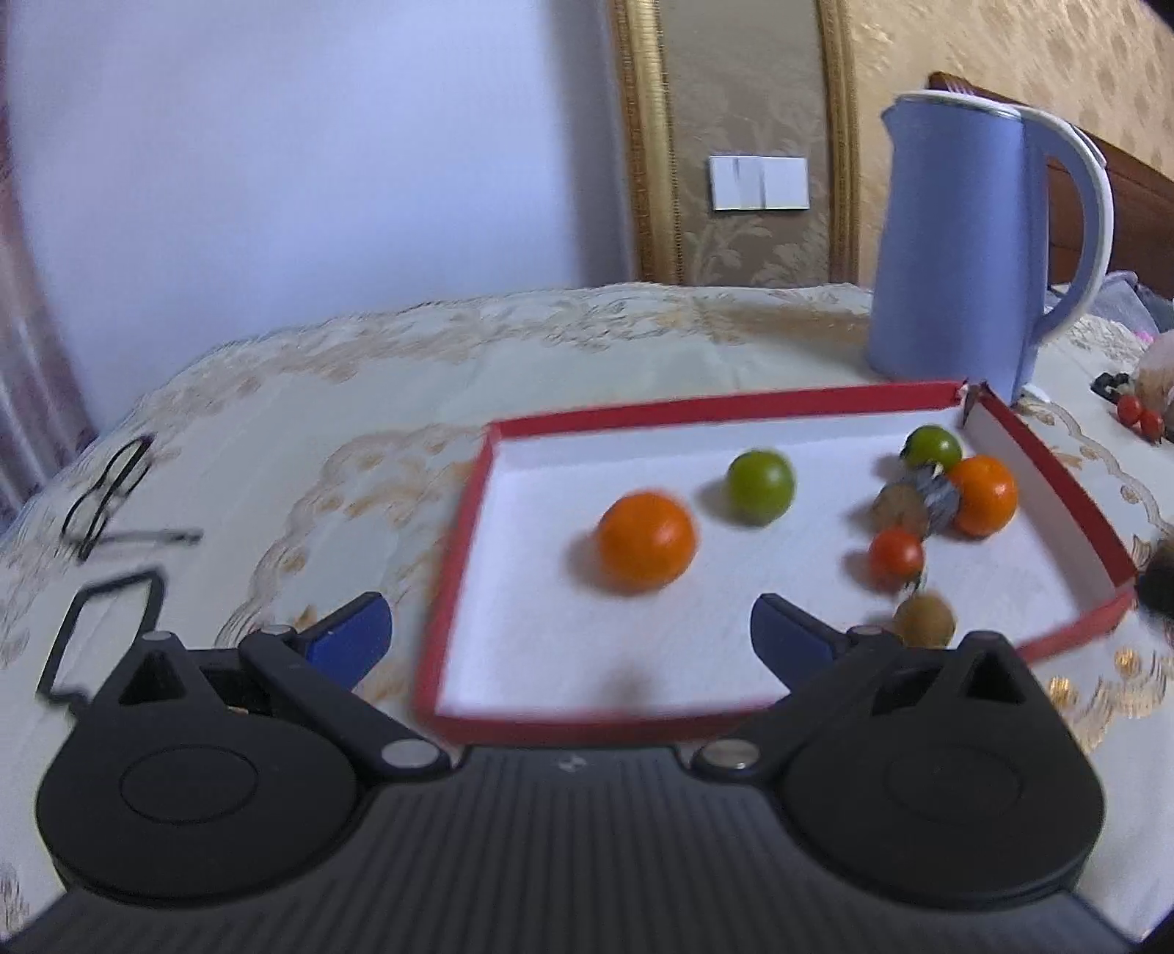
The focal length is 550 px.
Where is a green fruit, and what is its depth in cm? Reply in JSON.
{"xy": [760, 481], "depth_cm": 24.6}
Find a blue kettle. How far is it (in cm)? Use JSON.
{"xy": [960, 289], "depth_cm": 29.5}
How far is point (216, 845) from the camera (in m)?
0.038
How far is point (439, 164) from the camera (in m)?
0.777
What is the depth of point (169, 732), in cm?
5.3
